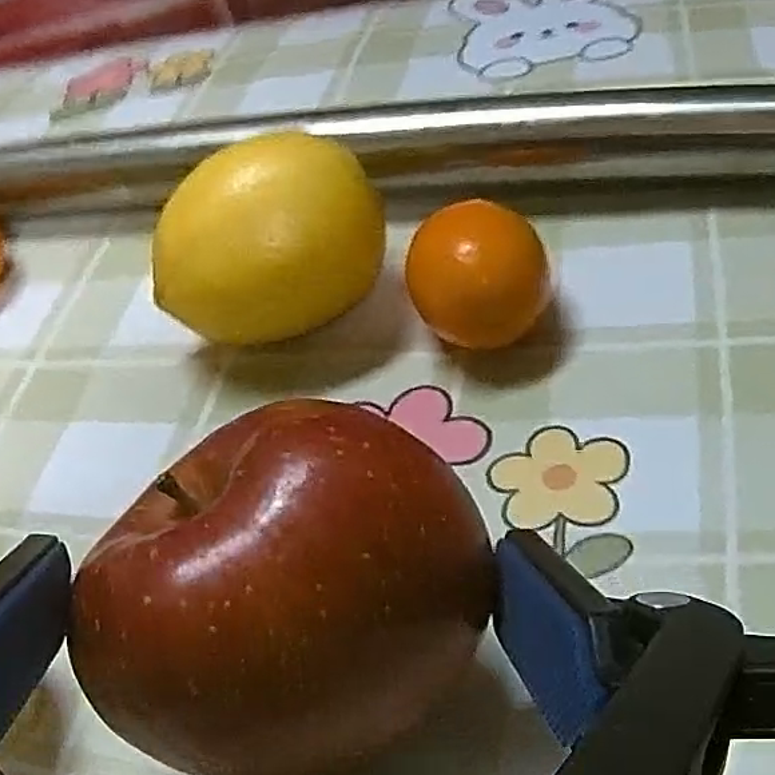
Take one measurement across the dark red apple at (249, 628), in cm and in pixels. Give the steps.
Actual size: about 5.9 cm
Edges: (115, 732), (454, 471)
Apparent size = sqrt((454 - 115)^2 + (732 - 471)^2) = 428 px
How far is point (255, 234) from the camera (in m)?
0.249
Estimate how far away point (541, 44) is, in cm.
36.5
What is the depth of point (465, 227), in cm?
24.0
